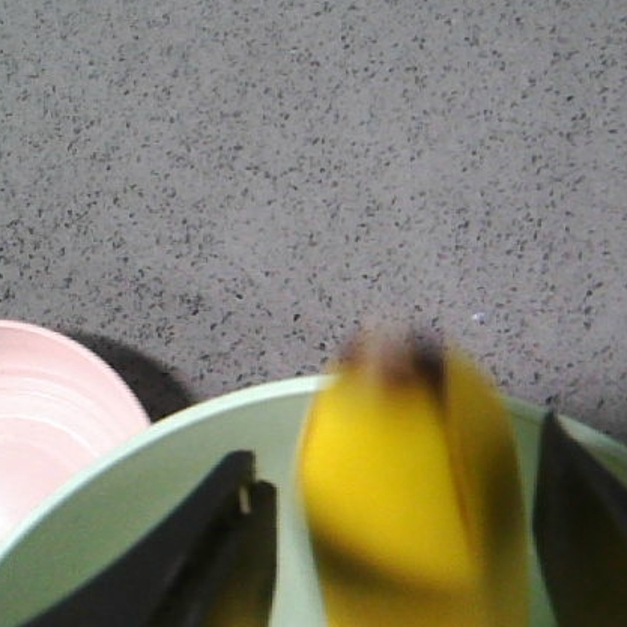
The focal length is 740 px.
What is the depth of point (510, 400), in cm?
14.4
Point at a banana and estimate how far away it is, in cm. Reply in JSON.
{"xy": [409, 483], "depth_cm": 11.6}
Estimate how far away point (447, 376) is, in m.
0.123
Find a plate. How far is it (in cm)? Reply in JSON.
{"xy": [15, 405], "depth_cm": 28.1}
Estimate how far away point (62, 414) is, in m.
0.274
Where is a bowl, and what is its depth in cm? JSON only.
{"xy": [115, 501], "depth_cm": 16.8}
